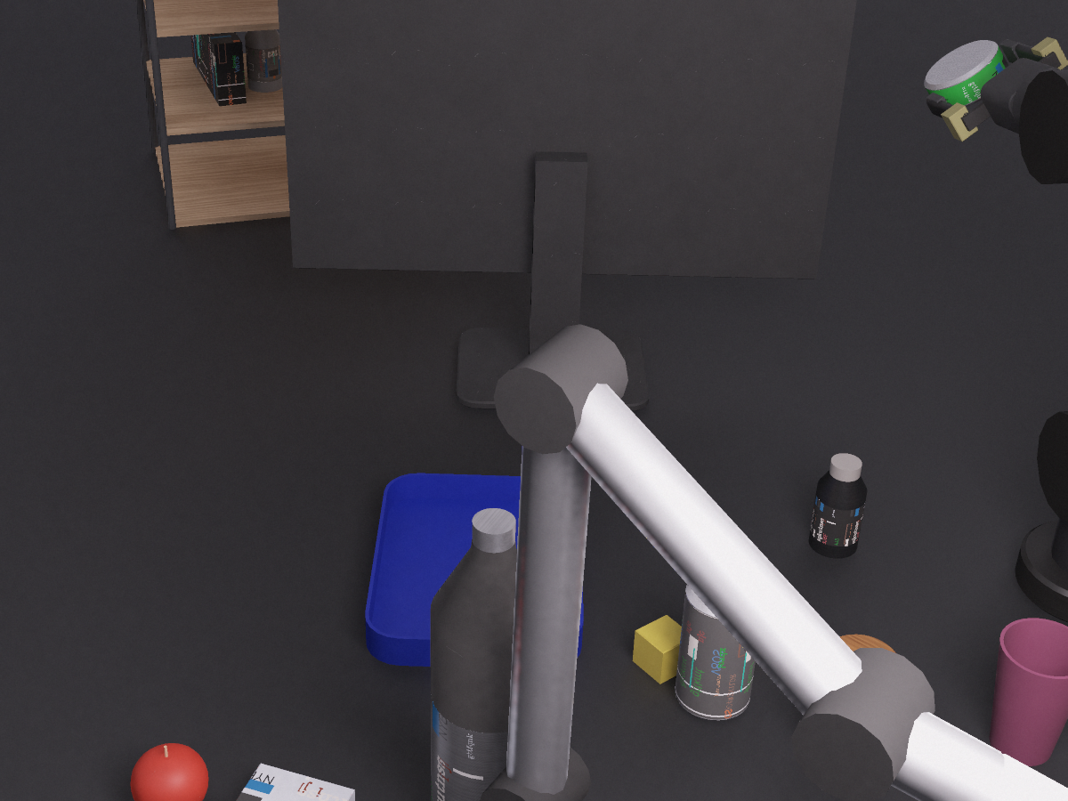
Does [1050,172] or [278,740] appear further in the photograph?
[1050,172]

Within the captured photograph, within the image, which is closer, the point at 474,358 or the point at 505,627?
the point at 505,627

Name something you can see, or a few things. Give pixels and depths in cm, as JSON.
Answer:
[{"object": "bottle", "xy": [473, 662], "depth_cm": 109.0}, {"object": "cup", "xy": [1029, 693], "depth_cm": 127.8}]

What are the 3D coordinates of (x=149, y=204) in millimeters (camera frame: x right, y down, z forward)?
(-534, -273, 2187)

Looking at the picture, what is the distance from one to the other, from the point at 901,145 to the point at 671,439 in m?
0.939

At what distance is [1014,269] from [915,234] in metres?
0.149

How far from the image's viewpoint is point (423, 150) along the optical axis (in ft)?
5.534

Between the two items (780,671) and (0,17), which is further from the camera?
(0,17)

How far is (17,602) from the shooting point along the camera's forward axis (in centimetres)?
146.4

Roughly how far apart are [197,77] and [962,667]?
135.6 cm

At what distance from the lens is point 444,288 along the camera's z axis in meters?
2.006

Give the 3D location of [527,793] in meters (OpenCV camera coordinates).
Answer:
(-0.005, 0.268, 1.071)

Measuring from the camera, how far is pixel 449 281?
202.3 centimetres

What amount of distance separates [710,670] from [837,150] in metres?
1.293

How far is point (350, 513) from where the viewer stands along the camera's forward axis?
1.598 meters

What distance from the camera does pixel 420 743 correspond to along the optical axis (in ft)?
4.356

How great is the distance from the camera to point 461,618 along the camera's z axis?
108.6cm

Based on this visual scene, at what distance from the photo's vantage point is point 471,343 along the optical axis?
1.874m
